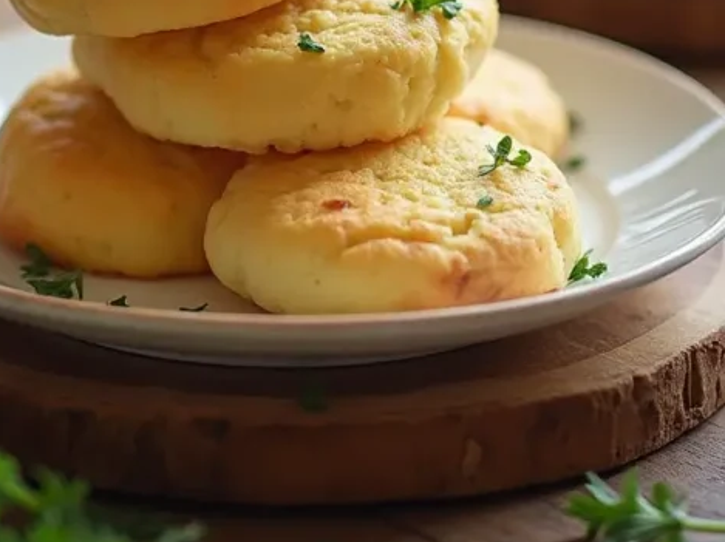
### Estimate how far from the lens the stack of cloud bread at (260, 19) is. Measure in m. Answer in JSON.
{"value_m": 0.660}

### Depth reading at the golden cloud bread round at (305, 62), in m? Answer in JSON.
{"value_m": 0.644}

